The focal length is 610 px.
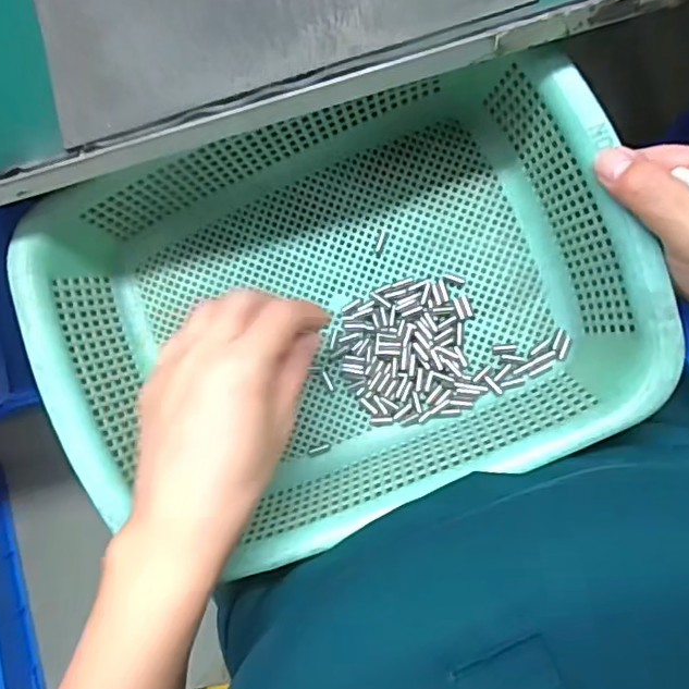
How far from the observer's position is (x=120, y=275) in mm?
372

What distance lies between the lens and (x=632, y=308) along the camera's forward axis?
29.4 cm

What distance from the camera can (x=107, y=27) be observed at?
10.28 inches

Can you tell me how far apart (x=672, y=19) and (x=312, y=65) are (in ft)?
2.688

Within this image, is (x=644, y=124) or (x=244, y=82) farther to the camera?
(x=644, y=124)

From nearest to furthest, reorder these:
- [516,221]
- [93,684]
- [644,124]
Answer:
[93,684], [516,221], [644,124]

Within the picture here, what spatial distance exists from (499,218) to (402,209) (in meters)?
0.057

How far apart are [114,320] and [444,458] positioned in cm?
21.0

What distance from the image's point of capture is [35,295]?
31.3 cm

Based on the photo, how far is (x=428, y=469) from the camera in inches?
12.54

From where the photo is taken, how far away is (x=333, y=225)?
0.374m

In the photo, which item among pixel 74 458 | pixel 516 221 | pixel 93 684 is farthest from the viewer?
pixel 516 221

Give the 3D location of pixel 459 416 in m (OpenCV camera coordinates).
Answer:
(0.067, 0.042, 0.361)

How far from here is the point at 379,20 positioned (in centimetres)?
25.0

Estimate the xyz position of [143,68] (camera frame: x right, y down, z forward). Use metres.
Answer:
(-0.087, -0.119, 0.257)

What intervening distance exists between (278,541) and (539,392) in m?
0.164

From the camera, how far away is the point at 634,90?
877 mm

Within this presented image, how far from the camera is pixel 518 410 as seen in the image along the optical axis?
339 mm

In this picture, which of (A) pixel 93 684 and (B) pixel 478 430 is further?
(B) pixel 478 430

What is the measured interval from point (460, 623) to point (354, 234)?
251 mm

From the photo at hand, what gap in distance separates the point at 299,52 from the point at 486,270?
17.1 cm

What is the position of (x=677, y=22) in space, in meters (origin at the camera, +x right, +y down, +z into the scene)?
(0.457, -0.442, 0.841)

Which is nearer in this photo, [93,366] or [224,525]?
[224,525]
